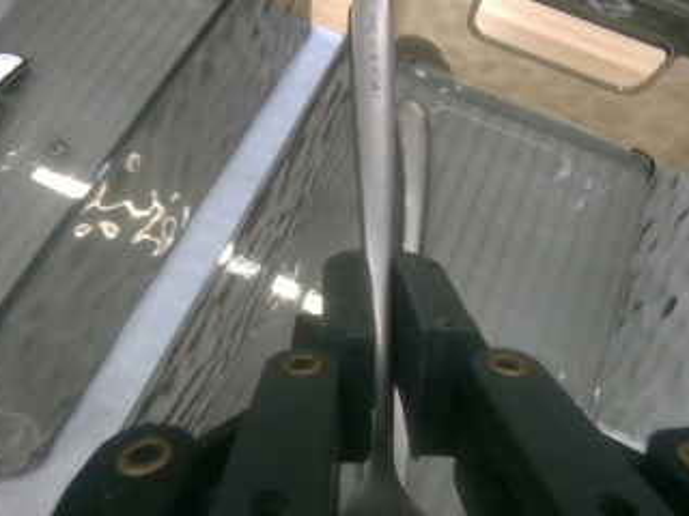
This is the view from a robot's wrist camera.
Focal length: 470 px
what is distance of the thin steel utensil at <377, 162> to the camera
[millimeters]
Around 92 mm.

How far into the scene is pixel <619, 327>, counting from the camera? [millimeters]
Around 211 mm.

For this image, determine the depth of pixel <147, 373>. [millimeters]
Around 196 mm.

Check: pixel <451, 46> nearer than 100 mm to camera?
No.

